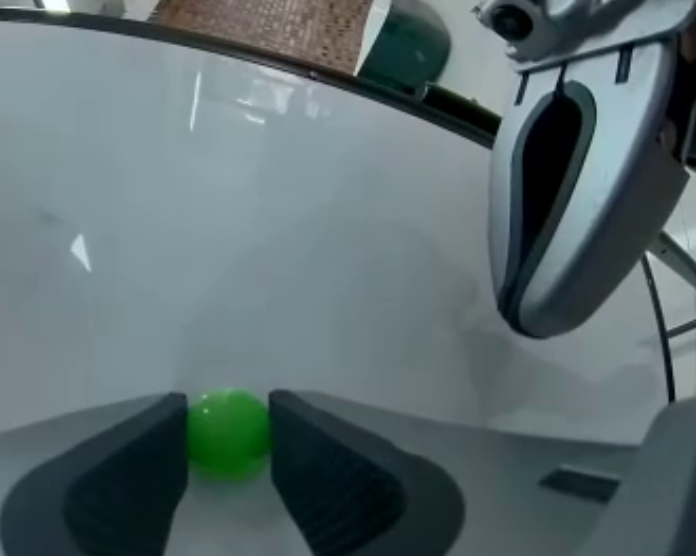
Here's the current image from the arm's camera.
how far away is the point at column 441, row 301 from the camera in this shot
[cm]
The depth is 21.1 cm.

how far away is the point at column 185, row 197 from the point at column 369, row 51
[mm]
Around 3260 mm.

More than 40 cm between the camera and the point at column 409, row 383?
Nope.

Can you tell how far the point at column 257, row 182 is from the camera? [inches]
I'd estimate 7.3 in.

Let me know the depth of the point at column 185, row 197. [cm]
16.4 cm, roughly.

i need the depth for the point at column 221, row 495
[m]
It's roughly 0.130 m from the lens.

